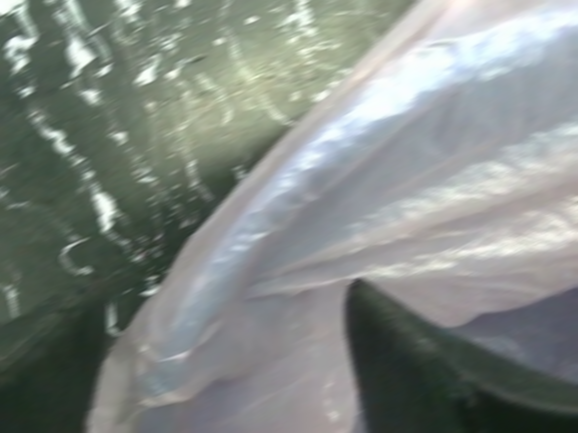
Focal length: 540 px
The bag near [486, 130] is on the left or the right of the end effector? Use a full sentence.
With the gripper as reference, the bag near [486, 130] sits to the right.
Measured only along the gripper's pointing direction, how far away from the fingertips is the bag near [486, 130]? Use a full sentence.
The forward distance from the fingertips along the approach axis to the bag near [486, 130] is 10 mm.
